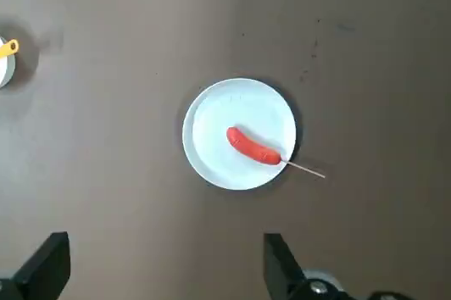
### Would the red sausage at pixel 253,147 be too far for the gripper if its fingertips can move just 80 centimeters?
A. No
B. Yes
A

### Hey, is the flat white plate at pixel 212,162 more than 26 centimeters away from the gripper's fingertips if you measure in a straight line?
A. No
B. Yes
B

